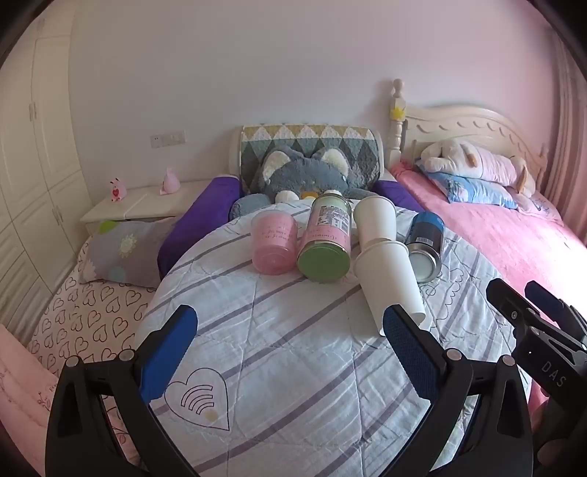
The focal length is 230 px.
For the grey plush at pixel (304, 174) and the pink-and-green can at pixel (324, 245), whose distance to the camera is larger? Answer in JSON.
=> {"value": "grey plush"}
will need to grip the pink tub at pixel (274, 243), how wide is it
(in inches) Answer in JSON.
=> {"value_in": 2.3}
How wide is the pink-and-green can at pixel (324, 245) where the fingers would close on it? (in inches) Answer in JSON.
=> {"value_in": 2.3}
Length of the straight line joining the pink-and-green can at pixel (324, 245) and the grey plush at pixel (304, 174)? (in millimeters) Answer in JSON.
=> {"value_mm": 687}
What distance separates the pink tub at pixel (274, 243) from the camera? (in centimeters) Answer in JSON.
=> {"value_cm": 27.0}
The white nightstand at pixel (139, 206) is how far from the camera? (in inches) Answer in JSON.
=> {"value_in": 41.8}
